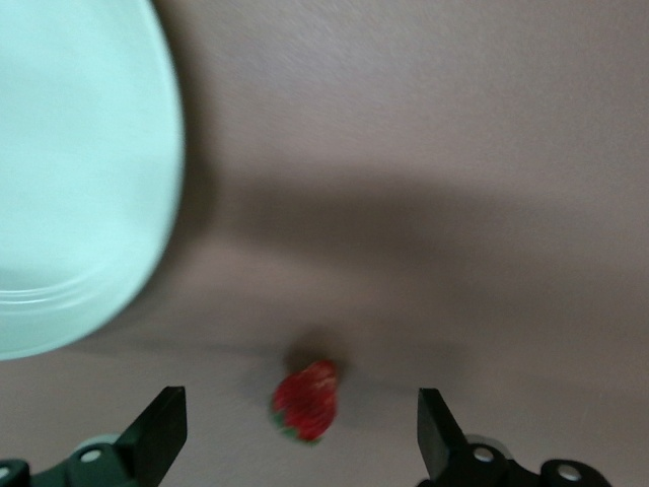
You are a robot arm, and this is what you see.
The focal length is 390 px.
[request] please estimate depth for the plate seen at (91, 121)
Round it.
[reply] Around 15 centimeters.
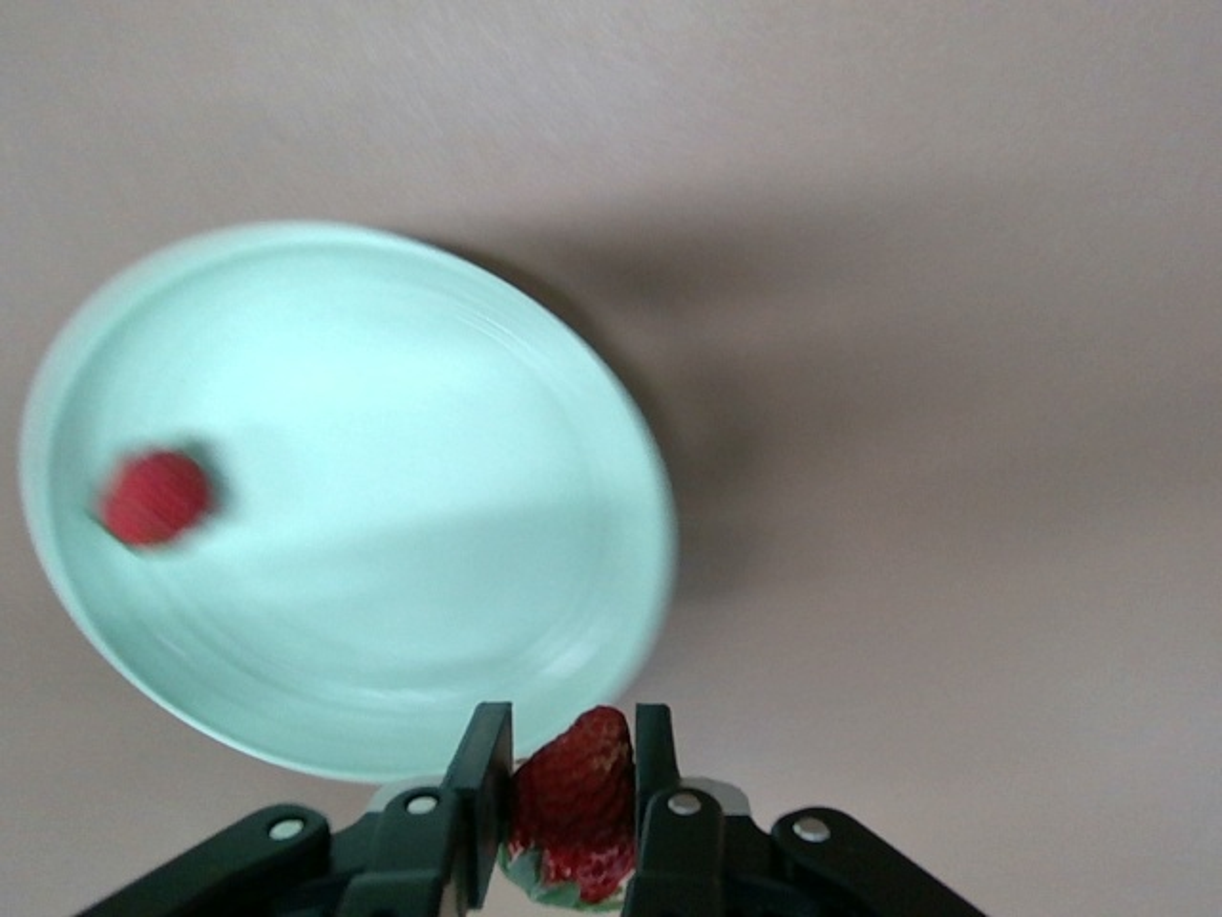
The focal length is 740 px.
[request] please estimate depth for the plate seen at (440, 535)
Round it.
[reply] Around 26 centimeters.
